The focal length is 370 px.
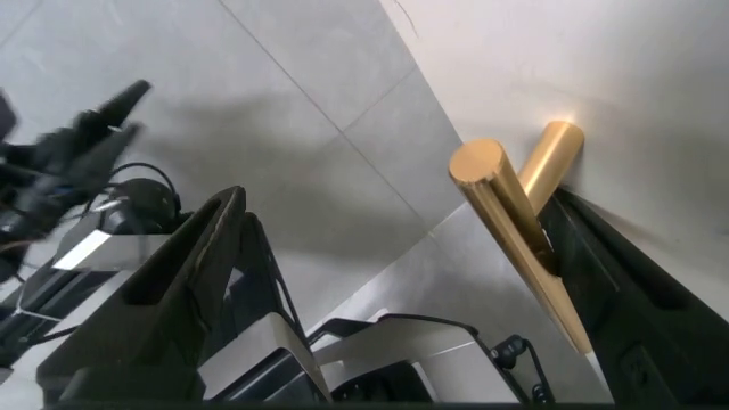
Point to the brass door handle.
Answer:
(514, 216)

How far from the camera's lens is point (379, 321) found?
2.574ft

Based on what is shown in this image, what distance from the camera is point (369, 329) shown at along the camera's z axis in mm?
776
